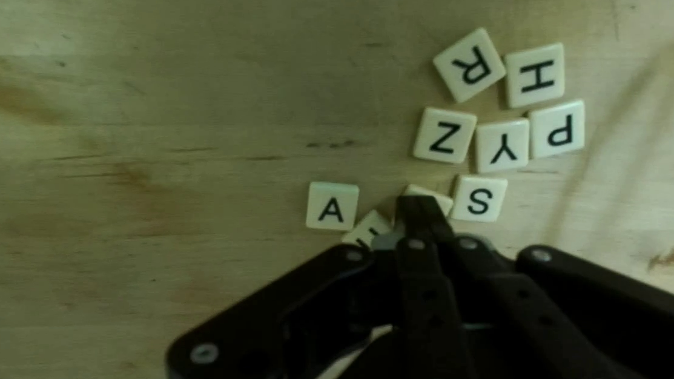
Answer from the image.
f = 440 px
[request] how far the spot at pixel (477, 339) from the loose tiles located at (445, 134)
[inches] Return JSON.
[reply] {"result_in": 3.3}
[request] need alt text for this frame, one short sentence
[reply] A black robot gripper reaches over lettered tiles scattered on a wooden surface.
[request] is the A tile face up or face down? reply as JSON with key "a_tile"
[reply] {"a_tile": "face up"}
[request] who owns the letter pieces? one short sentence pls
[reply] Can't tell who owns them from the photo.
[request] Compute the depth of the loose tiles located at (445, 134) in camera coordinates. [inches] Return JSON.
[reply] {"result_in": 6.2}
